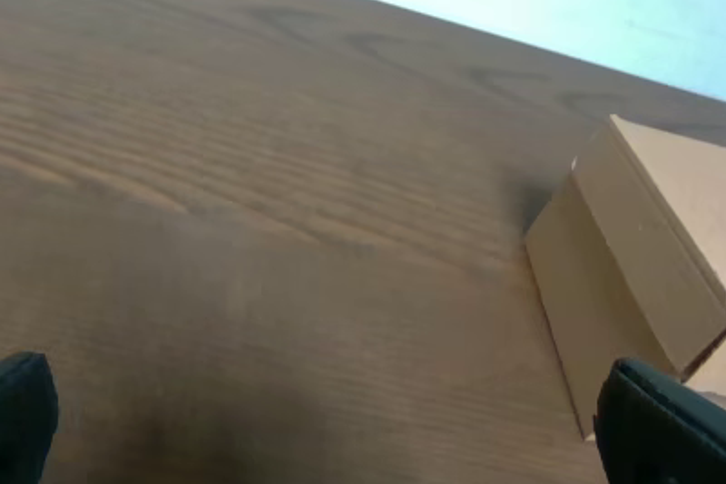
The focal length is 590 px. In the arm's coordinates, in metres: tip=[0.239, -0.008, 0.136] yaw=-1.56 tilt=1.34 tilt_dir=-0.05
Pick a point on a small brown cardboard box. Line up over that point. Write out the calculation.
Small brown cardboard box: at (716, 252)
Where the gripper would land: below the picture
Error right in the picture ≈ 0.173 m
Error up in the picture ≈ 0.110 m
Picture right, in the arm's axes = (cos(yaw), sin(yaw)) = (cos(-1.56), sin(-1.56)) = (0.011, -1.000)
Picture up, in the arm's axes = (-sin(yaw), cos(yaw)) = (1.000, 0.011)
Move = error right × picture right + error up × picture up = 0.173 × (0.011, -1.000) + 0.110 × (1.000, 0.011) = (0.112, -0.172) m
New position = tip + move = (0.239, -0.008) + (0.112, -0.172) = (0.351, -0.180) m
Distance to move = √(0.112² + (-0.172)²) = 0.205 m
Lined up already (within 0.02 m)? 0.205 ≥ 0.02, so no
